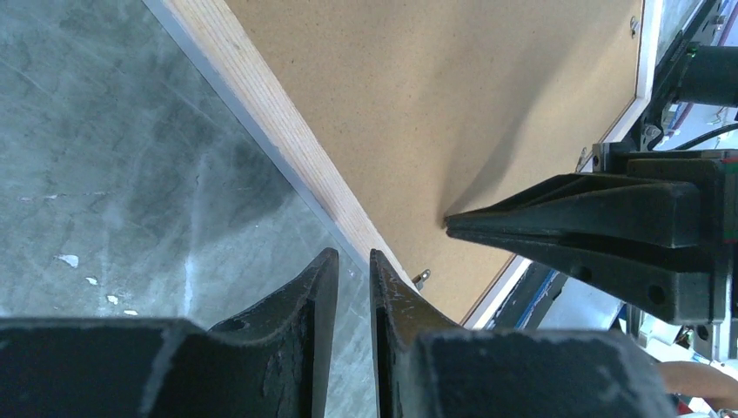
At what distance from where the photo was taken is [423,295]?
0.246 metres

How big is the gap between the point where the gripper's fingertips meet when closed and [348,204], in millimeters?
28

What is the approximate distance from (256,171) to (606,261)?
0.154m

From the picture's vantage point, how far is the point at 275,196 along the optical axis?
6.44 inches

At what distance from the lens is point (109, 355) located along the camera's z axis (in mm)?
32

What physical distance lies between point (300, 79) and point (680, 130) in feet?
1.952

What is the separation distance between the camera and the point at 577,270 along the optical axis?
0.175m

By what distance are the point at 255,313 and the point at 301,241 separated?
9.9 centimetres

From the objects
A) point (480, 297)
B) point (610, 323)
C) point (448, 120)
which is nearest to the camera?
point (448, 120)

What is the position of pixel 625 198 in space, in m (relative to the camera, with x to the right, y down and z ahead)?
(0.104, -0.005, 0.150)

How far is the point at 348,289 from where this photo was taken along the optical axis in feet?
0.707

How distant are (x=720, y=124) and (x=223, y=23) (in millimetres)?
747

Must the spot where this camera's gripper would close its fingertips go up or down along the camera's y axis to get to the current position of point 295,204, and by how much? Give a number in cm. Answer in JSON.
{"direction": "up", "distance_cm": 2.1}

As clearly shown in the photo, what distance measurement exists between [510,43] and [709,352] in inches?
6.82

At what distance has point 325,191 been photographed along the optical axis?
157 millimetres

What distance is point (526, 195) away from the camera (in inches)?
8.63

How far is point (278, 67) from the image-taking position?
13.4 centimetres

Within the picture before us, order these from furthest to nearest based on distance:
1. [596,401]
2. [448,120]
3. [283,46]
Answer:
[448,120] > [283,46] > [596,401]

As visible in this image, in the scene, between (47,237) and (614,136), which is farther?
(614,136)

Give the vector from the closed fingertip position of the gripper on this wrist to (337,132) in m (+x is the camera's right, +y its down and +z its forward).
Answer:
(-0.007, -0.051, 0.012)

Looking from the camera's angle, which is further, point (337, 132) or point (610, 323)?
point (610, 323)

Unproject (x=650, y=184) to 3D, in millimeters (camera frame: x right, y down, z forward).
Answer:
(107, -10, 141)

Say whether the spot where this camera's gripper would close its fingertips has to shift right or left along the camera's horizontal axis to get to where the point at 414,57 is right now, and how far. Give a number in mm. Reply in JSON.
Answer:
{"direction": "right", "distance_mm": 28}

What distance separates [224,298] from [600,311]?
2.330 feet

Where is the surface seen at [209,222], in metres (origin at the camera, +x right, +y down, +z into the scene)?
(-0.063, 0.004, 0.149)

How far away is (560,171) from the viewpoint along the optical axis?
31.8 cm
